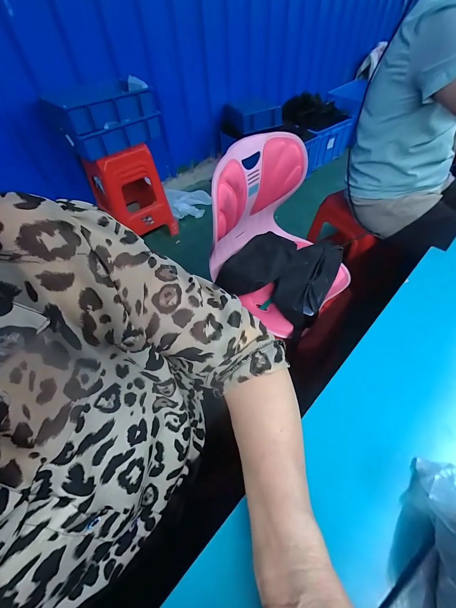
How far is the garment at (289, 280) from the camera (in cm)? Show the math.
Opposite edges: (230, 256), (316, 317)
Physical size ≈ 27.8 cm
Size in pixels = √((316 - 230)² + (317 - 256)²) = 105 px
Focal length ≈ 270 px
Distance = focal length · physical size / size in pixels = 270 · 27.8 / 105 = 71.5 cm
